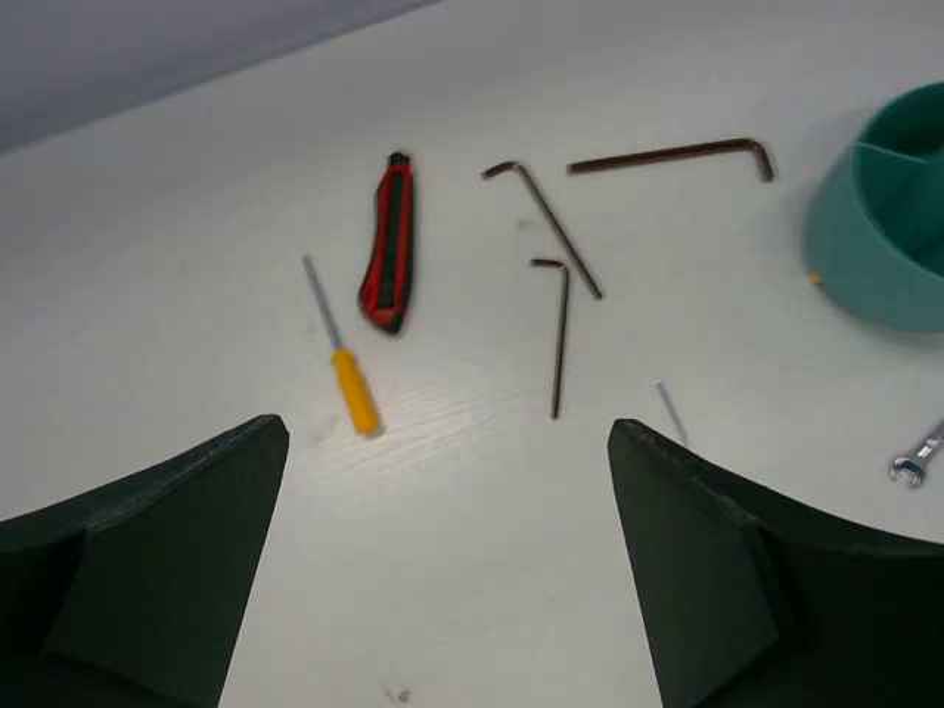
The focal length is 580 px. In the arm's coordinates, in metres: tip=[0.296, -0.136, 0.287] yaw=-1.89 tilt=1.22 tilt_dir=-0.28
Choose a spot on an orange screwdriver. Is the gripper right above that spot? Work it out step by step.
Orange screwdriver: at (344, 363)
Where the gripper would land: (496, 515)
Offset right in the image ≈ -0.113 m
Offset up in the image ≈ 0.111 m
Image right, in the arm's axes = (cos(yaw), sin(yaw)) = (cos(-1.89), sin(-1.89)) = (-0.314, -0.949)
Image up, in the arm's axes = (-sin(yaw), cos(yaw)) = (0.949, -0.314)
Move = offset right · image right + offset up · image up = -0.113 · (-0.314, -0.949) + 0.111 · (0.949, -0.314) = (0.141, 0.072) m
Goal = tip + move = (0.296, -0.136) + (0.141, 0.072) = (0.437, -0.064) m
Distance to move = √(0.141² + 0.072²) = 0.158 m
Lined up (within 0.02 m)? 0.158 ≥ 0.02, so no
